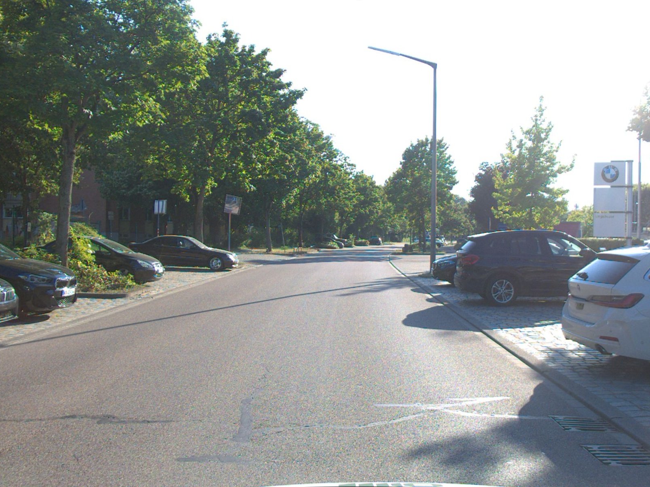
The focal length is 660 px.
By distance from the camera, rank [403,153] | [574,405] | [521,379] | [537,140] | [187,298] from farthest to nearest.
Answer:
1. [403,153]
2. [537,140]
3. [187,298]
4. [521,379]
5. [574,405]

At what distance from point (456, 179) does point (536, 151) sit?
23432mm

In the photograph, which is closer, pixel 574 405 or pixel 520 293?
pixel 574 405

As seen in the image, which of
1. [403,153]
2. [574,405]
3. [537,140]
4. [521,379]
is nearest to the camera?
[574,405]

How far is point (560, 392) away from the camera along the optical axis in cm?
664

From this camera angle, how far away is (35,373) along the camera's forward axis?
8.11 metres

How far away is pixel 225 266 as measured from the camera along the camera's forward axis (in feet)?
99.9

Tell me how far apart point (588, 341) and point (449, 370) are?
166 centimetres

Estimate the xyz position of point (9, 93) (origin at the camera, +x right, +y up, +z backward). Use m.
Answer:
(-6.90, 3.13, -14.67)

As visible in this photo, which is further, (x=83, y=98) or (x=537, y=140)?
(x=537, y=140)

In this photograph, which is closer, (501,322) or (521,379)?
(521,379)

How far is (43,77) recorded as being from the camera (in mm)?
15146

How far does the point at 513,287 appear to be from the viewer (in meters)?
14.7

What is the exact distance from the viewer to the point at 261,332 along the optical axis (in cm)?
1052

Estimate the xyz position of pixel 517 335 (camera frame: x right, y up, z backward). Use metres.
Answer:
(3.04, -1.38, -10.23)

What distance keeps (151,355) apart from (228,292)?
984 centimetres

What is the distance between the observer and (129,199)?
191ft

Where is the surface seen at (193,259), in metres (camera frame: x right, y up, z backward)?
(-5.91, -0.71, -30.02)

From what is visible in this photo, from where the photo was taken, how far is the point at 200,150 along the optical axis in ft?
98.0

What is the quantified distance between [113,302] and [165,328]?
16.1 ft

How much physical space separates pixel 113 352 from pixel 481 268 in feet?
28.1

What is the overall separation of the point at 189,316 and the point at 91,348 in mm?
3382

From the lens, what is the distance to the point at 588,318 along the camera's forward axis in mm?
7667
